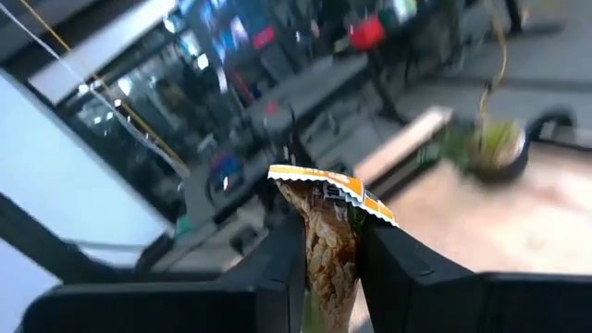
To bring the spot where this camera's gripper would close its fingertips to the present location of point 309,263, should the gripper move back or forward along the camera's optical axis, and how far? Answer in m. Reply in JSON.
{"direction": "back", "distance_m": 0.019}

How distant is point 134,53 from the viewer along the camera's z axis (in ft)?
9.712

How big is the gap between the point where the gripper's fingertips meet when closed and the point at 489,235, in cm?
41.4

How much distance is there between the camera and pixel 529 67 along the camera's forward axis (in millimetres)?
2197

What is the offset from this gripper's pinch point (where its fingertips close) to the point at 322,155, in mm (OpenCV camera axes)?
(207, -127, 2797)

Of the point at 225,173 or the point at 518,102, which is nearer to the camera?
the point at 225,173

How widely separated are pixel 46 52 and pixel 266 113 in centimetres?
280.2

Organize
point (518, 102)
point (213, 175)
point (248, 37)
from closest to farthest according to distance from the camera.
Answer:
point (248, 37)
point (213, 175)
point (518, 102)

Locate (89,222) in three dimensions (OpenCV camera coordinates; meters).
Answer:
(-2.063, 0.543, 2.889)

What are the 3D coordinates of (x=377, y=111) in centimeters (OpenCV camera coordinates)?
(78.5, -56.0, 300.5)

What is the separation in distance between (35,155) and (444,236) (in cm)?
340.9

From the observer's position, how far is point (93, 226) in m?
2.912

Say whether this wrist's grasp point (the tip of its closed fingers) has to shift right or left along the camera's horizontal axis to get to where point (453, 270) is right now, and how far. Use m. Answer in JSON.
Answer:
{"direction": "right", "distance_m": 0.021}

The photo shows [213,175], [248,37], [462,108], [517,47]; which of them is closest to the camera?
[248,37]

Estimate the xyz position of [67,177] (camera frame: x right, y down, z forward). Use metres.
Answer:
(-2.224, 0.097, 2.815)

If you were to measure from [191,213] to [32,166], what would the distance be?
2.575m

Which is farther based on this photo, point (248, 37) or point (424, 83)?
point (424, 83)

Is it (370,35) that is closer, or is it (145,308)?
(145,308)

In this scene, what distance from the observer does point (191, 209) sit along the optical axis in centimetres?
103.0

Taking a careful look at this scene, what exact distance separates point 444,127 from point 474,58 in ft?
8.852

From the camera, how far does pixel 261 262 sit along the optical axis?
6.5cm

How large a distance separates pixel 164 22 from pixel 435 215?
3293 mm

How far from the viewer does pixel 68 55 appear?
2762mm

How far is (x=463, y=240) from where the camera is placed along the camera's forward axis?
43.9cm

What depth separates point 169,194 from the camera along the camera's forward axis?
3498 mm

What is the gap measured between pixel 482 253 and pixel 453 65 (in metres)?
3.091

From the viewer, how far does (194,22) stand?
3.924ft
